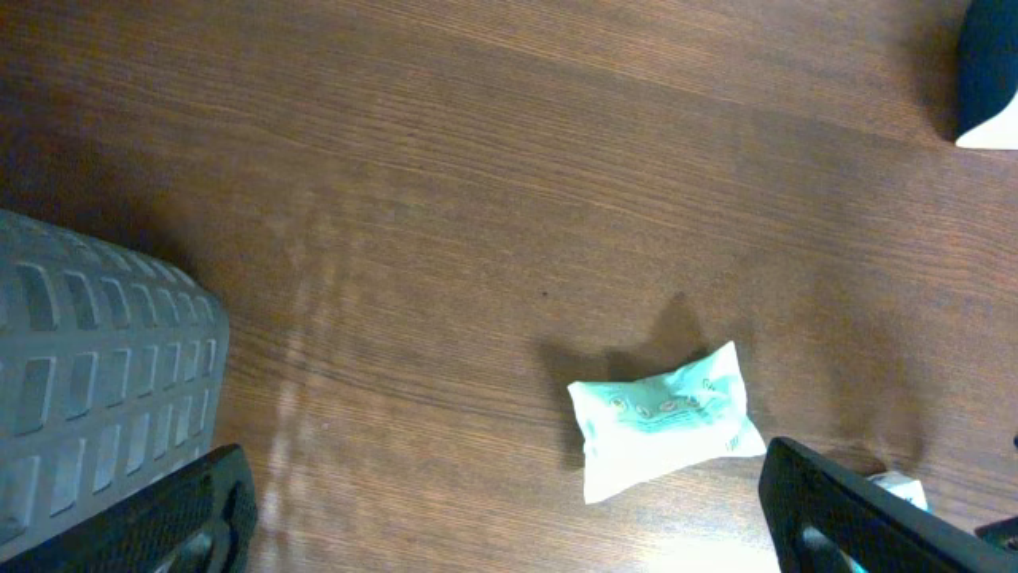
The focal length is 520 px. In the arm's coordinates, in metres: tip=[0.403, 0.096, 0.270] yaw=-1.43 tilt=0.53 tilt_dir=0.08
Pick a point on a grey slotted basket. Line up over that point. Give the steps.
Grey slotted basket: at (115, 328)
Spot straight below the gripper: (495, 362)
Gap right in the image ~ -0.169 m
Gap up in the image ~ 0.023 m
Image right, in the arm's axes = (cos(yaw), sin(yaw)) = (cos(-1.43), sin(-1.43)) = (0.140, -0.990)
Image up, in the arm's axes = (-sin(yaw), cos(yaw)) = (0.990, 0.140)
Move = gap right * image right + gap up * image up = -0.169 * (0.140, -0.990) + 0.023 * (0.990, 0.140) = (-0.001, 0.171) m
Target = tip + move = (0.403, 0.096) + (-0.001, 0.171) = (0.402, 0.267) m
Distance to move = sqrt((-0.001)**2 + 0.171**2) = 0.171 m
Lined up before the move (within 0.02 m)? 0.171 >= 0.02, so no
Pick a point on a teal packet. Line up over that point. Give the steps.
Teal packet: at (665, 422)
Spot straight below the gripper: (495, 362)
Gap right in the image ~ 0.112 m
Gap up in the image ~ -0.036 m
Image right, in the arm's axes = (cos(yaw), sin(yaw)) = (cos(-1.43), sin(-1.43)) = (0.140, -0.990)
Image up, in the arm's axes = (-sin(yaw), cos(yaw)) = (0.990, 0.140)
Move = gap right * image right + gap up * image up = 0.112 * (0.140, -0.990) + (-0.036) * (0.990, 0.140) = (-0.020, -0.116) m
Target = tip + move = (0.403, 0.096) + (-0.020, -0.116) = (0.383, -0.020) m
Distance to move = sqrt((-0.020)**2 + (-0.116)**2) = 0.118 m
Lined up before the move (within 0.02 m)? 0.118 >= 0.02, so no
